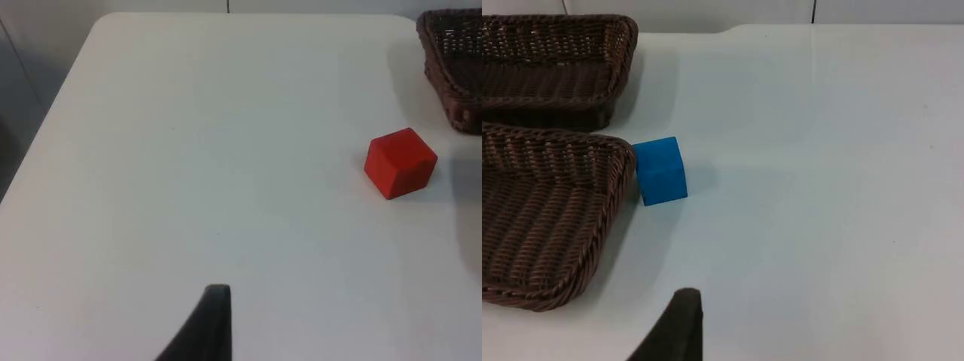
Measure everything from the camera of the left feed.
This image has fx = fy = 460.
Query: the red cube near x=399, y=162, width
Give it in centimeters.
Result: 7 centimetres
